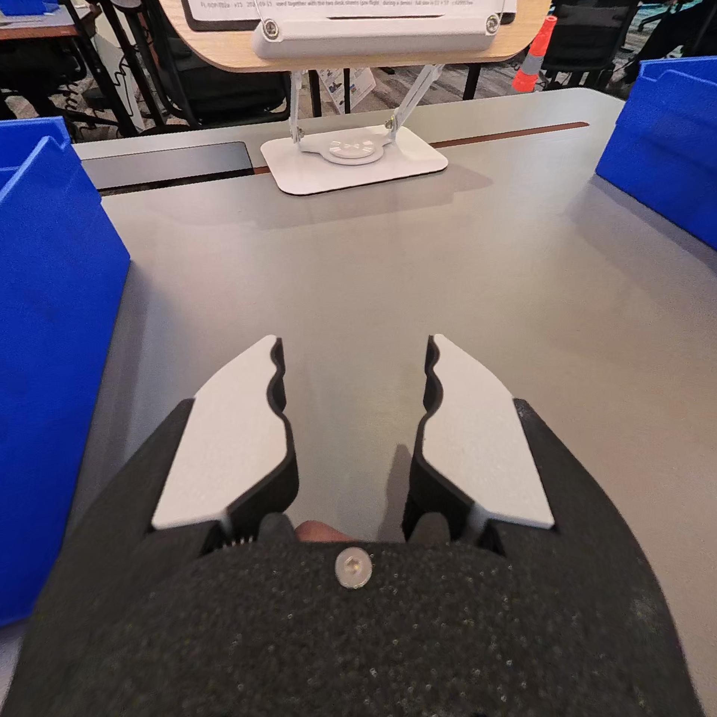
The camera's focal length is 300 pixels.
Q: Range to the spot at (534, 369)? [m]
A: 0.211 metres
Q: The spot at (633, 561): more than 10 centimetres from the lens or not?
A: no
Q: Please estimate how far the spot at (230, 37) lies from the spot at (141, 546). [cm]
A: 34.8 centimetres
